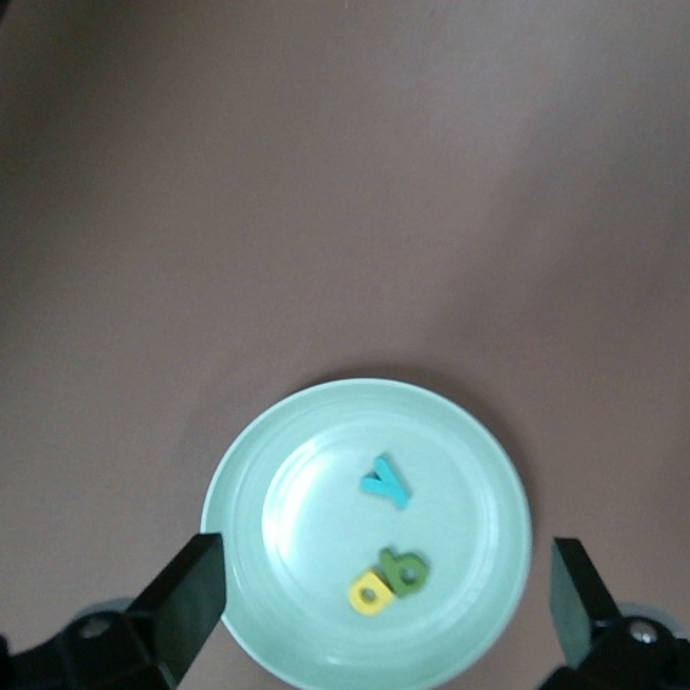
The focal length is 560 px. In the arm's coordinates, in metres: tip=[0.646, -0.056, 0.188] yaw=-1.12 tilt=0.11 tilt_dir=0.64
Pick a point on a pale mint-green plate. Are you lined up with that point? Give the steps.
Pale mint-green plate: at (292, 511)
Where the gripper would land: (415, 440)
Error right in the image ≈ -0.079 m
Error up in the image ≈ -0.044 m
Image right, in the arm's axes = (cos(yaw), sin(yaw)) = (cos(-1.12), sin(-1.12)) = (0.436, -0.900)
Image up, in the arm's axes = (-sin(yaw), cos(yaw)) = (0.900, 0.436)
Move = error right × image right + error up × image up = -0.079 × (0.436, -0.900) + (-0.044) × (0.900, 0.436) = (-0.074, 0.052) m
New position = tip + move = (0.646, -0.056) + (-0.074, 0.052) = (0.572, -0.004) m
Length of the move = √((-0.074)² + 0.052²) = 0.090 m
Lined up (within 0.02 m)? 0.090 ≥ 0.02, so no
